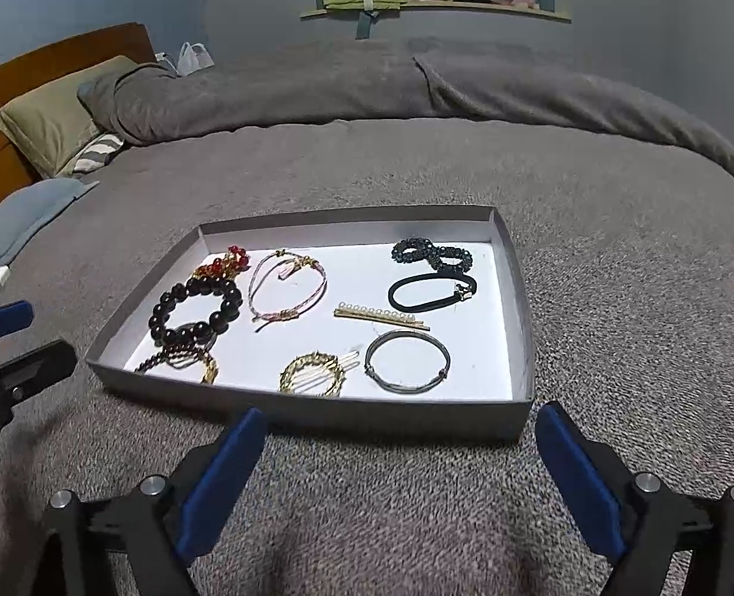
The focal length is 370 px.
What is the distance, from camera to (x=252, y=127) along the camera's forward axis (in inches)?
30.17

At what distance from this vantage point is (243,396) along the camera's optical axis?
0.577 feet

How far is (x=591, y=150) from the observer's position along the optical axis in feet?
1.600

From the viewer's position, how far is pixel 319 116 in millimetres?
719

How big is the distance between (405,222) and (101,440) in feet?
0.965

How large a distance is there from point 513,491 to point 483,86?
28.16 inches

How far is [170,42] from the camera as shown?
1483 mm

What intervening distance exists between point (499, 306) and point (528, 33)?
2263 millimetres

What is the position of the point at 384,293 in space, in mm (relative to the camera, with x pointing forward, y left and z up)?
(271, -13, 4)

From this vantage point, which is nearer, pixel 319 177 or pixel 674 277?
pixel 674 277

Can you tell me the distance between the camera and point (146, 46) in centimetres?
125.7

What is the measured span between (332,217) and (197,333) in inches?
5.94

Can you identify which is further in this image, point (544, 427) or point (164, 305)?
point (164, 305)

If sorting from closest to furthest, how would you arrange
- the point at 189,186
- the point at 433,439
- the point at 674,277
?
the point at 433,439 < the point at 674,277 < the point at 189,186

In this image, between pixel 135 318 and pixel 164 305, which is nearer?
pixel 135 318

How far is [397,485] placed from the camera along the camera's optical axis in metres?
0.158

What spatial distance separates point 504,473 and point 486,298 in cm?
13.1

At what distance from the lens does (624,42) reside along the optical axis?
1423mm

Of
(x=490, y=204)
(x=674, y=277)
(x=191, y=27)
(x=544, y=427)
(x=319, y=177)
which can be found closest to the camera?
(x=544, y=427)

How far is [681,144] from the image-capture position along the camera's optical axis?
509 mm

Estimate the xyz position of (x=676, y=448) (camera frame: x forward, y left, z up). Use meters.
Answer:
(0.135, -0.168, -0.082)

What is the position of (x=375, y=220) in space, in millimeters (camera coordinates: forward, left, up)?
(313, -7, 66)

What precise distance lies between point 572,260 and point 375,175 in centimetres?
27.3
